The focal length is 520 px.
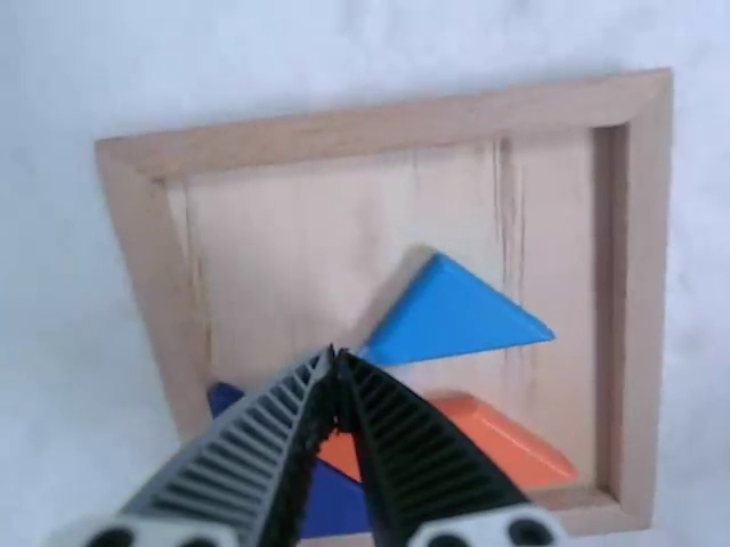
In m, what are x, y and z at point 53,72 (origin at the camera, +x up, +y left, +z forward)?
(0.040, 0.061, 0.106)

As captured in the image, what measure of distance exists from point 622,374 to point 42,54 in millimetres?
141

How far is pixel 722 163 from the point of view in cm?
10.8

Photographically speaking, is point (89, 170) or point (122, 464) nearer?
point (89, 170)

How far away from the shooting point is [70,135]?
11.0 centimetres

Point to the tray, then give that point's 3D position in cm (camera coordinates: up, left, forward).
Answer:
(378, 119), at (2.9, -0.5, 10.0)

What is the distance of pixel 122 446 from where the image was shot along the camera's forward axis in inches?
5.32

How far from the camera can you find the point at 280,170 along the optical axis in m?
0.11

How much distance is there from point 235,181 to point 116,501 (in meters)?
0.10

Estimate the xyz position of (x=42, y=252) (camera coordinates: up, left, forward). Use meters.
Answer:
(0.003, 0.070, 0.118)

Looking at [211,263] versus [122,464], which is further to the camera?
[122,464]

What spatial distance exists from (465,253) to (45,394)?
0.358 ft

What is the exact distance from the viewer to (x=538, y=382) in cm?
12.4

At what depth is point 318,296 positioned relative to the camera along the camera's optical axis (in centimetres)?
11.7

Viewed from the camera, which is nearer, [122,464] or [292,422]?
[292,422]

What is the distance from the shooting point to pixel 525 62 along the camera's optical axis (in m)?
0.10

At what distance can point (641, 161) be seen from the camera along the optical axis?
0.339ft

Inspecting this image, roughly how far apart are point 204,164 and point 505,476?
0.264 feet

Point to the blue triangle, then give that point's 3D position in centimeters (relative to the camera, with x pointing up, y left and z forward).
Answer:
(456, 318), at (-1.1, -2.3, 11.4)
